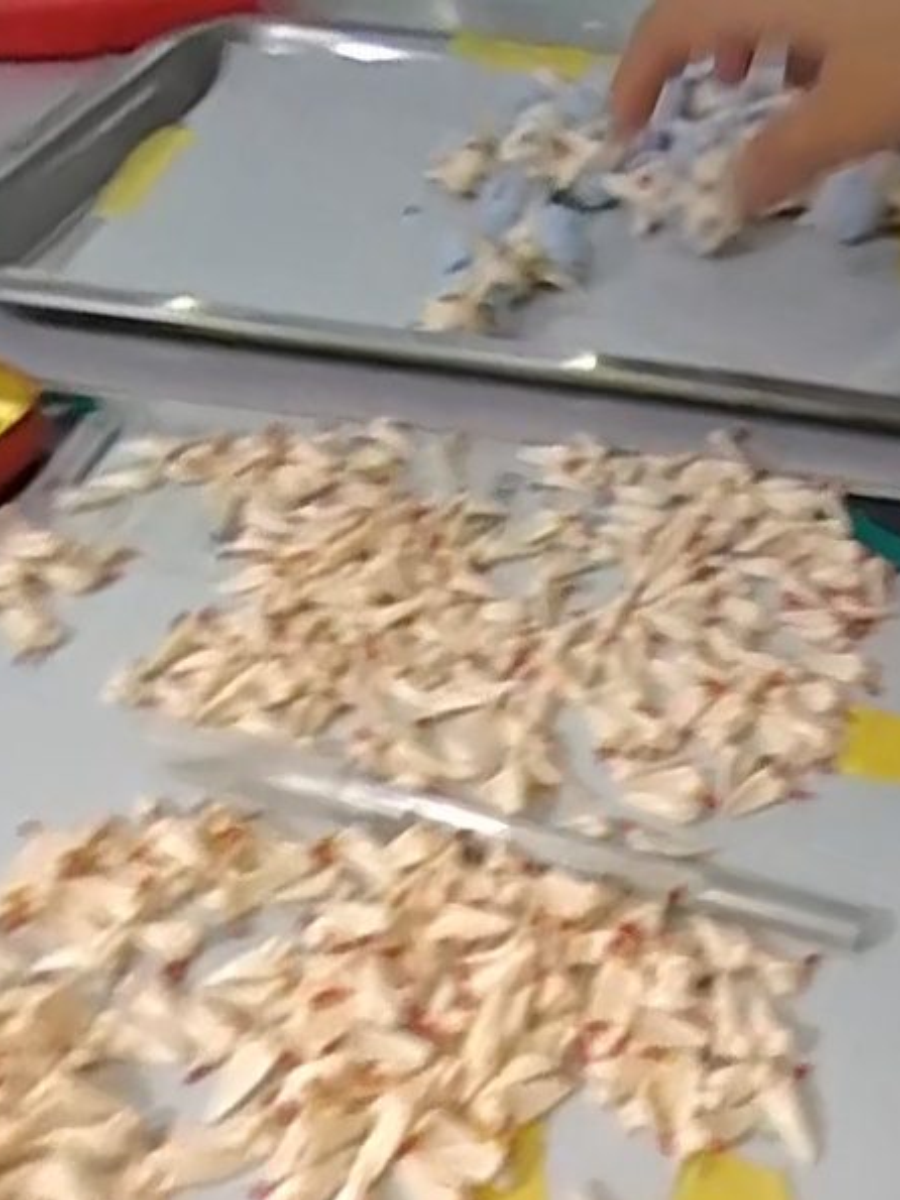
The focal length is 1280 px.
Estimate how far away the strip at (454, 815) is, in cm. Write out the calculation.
Edges: (187, 758), (868, 928)
Actual size ~ 13.7 cm
Size in pixels = sqrt((868 - 187)**2 + (928 - 758)**2) = 702 px
Distance from the camera = focal length * actual size / size in pixels = 1280 * 13.7 / 702 = 25.0 cm
